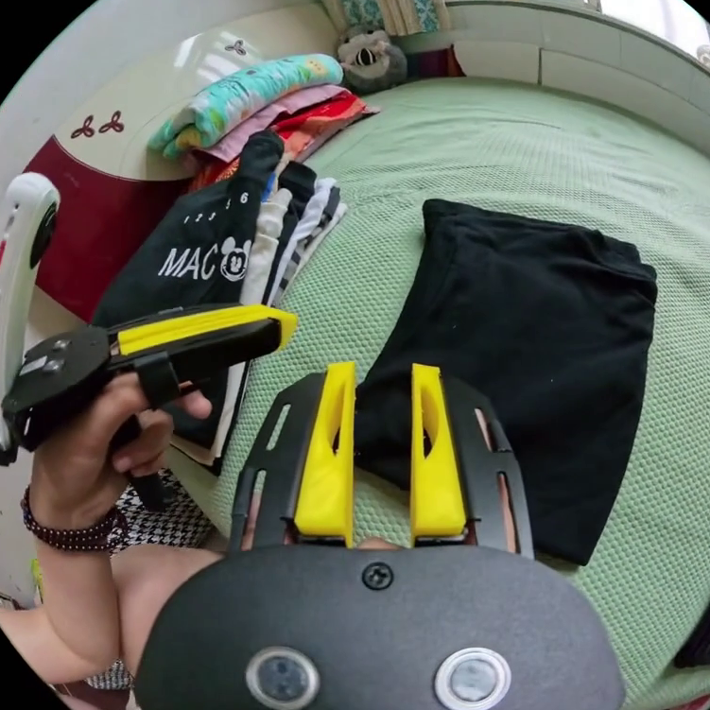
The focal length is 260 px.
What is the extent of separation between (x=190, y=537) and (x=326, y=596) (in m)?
0.994

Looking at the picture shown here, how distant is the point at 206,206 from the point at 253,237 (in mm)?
124

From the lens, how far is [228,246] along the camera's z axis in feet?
0.799

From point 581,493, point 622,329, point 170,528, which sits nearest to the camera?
point 581,493

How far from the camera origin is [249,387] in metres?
0.310

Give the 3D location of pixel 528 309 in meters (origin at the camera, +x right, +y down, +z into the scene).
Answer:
(0.152, -0.044, 0.202)

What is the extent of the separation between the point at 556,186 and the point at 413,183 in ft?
0.712

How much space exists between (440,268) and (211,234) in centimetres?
25.8

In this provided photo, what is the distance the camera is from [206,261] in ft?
0.870

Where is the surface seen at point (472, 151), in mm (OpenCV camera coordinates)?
(197, -373, 368)

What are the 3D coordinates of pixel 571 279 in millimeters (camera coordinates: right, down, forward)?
(207, -79, 197)

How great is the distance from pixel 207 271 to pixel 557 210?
423 millimetres

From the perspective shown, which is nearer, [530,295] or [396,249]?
[530,295]

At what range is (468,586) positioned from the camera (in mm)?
37

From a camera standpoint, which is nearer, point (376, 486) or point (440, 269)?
point (376, 486)

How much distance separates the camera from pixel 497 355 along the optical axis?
0.198 m

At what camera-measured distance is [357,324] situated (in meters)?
0.274

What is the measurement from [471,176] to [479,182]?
0.024 m

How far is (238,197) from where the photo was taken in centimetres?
24.1

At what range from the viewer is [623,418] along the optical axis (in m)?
0.137

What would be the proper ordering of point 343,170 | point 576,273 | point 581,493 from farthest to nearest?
point 343,170 > point 576,273 > point 581,493

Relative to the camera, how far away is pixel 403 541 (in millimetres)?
179

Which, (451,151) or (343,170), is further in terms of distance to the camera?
(343,170)
